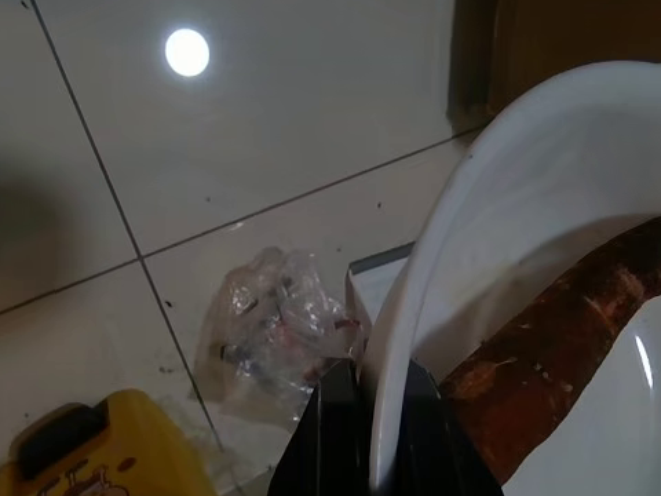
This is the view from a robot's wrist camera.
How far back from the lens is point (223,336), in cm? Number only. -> 67.0
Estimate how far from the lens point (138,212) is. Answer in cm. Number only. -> 61.6
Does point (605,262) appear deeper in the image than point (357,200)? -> no
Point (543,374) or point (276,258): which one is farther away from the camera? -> point (276,258)
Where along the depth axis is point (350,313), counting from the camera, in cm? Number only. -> 72.1
